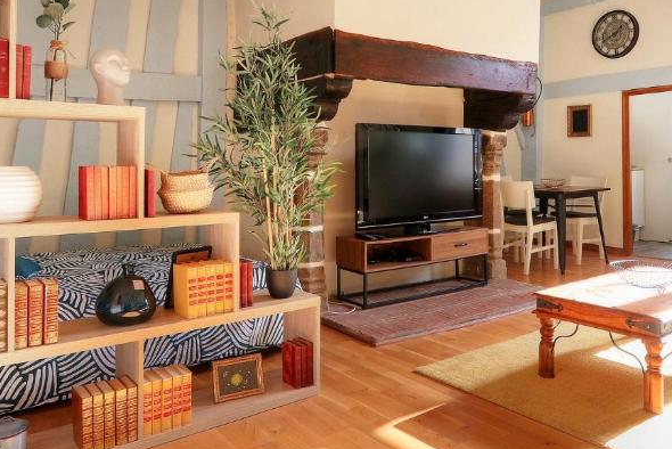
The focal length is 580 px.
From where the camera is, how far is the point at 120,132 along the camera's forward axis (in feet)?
7.85

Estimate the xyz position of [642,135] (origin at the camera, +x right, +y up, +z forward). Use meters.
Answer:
(4.35, 1.26, 7.79)

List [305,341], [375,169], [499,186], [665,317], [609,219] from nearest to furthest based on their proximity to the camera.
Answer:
[665,317] → [305,341] → [375,169] → [499,186] → [609,219]

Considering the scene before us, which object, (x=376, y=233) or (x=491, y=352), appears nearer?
(x=491, y=352)

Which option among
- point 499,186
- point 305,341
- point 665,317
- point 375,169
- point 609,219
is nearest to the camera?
point 665,317

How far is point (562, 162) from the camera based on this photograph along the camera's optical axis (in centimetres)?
696

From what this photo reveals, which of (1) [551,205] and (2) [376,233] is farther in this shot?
(1) [551,205]

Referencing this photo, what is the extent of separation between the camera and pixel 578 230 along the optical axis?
5.94 metres

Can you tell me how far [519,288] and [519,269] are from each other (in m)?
0.96

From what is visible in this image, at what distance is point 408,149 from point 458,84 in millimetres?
644

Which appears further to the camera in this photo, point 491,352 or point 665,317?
point 491,352

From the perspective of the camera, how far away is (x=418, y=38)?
412 centimetres

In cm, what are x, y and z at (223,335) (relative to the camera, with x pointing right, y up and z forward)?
(-57, -56, 313)

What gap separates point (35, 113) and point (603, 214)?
6247 mm

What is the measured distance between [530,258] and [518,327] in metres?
1.91

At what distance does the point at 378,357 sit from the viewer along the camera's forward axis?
10.9 ft

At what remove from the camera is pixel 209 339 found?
308 cm

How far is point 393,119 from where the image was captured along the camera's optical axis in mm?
4854

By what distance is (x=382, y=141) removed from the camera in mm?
4334

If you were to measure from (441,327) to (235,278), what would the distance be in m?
1.72

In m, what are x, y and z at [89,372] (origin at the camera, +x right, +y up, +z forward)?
(-1.09, -0.65, 2.77)

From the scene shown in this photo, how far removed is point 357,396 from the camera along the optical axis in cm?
278

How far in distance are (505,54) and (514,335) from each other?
2412 millimetres
